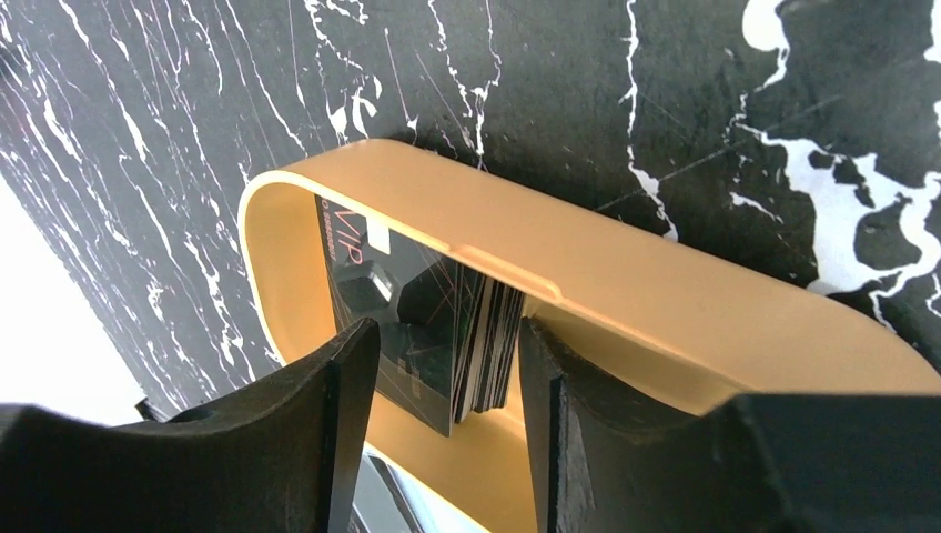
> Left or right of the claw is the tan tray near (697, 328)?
right
